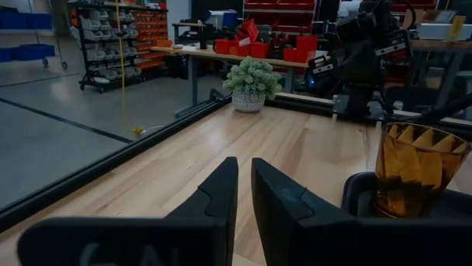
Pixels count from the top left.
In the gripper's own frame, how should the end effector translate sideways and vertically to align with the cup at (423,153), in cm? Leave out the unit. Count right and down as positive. (22.5, 7.4)
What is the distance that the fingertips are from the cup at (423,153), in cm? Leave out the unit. 29.3
